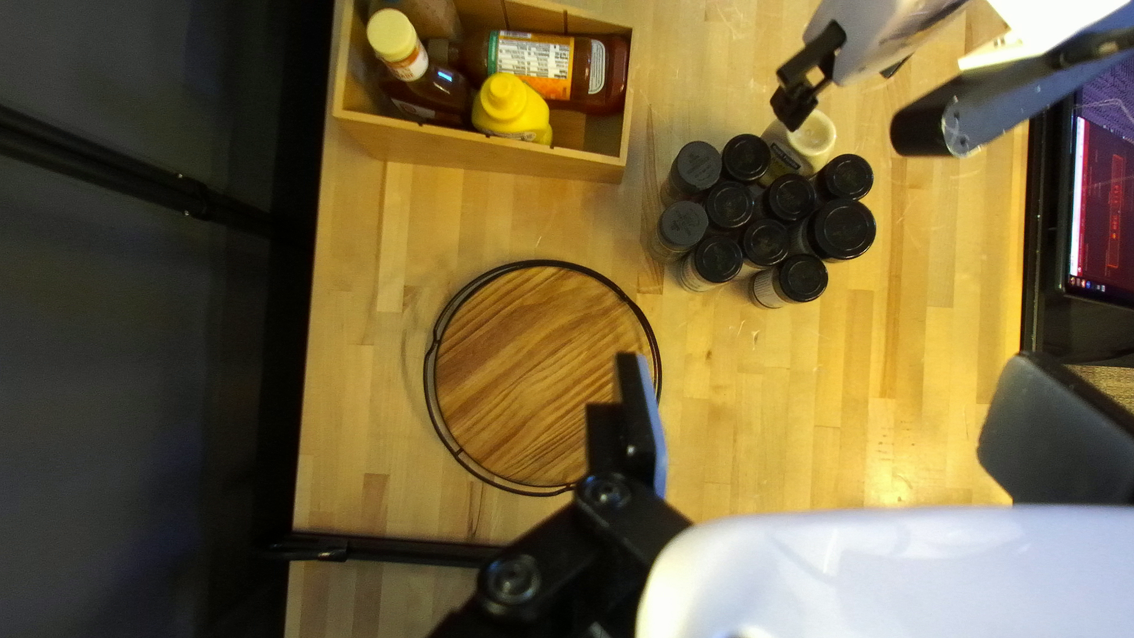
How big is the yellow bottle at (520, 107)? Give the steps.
Physical size ≈ 7.1 cm
Opposite edges: (475, 99), (549, 112)
Apparent size = √((549 - 475)² + (112 - 99)²) = 75 px
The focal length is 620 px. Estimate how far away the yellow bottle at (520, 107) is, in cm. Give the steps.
Distance = focal length · physical size / apparent size = 620 · 7.1 / 75 = 58.7 cm
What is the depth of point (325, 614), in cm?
66.9
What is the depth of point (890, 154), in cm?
67.0
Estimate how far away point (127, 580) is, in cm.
63.3
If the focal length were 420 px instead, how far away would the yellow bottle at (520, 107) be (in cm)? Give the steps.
Distance = focal length · physical size / apparent size = 420 · 7.1 / 75 = 39.8 cm
